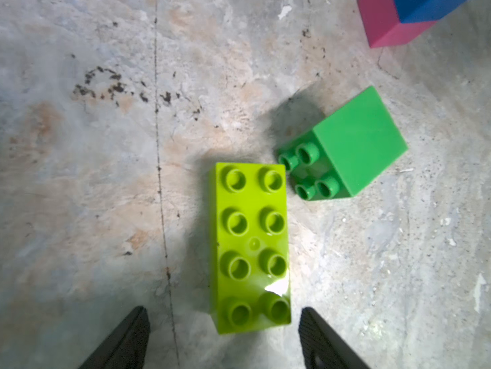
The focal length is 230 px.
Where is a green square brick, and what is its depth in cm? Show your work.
Pixel: (348, 148)
Edge pixels: (322, 120), (366, 186)
Apparent span = sqrt((366 - 322)^2 + (186 - 120)^2) = 79 px
Physical span: about 3.2 cm
Distance from the camera = focal length * physical span / apparent span = 230 * 3.2 / 79 = 9.3 cm
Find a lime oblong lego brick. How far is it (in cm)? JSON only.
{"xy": [250, 247], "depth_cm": 9.3}
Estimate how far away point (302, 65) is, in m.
0.129
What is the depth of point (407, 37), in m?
0.142
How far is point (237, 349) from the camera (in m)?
0.106
